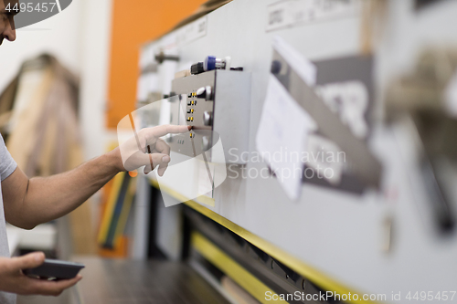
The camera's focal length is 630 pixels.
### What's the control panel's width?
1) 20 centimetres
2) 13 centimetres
1

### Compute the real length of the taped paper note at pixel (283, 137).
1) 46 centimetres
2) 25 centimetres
2

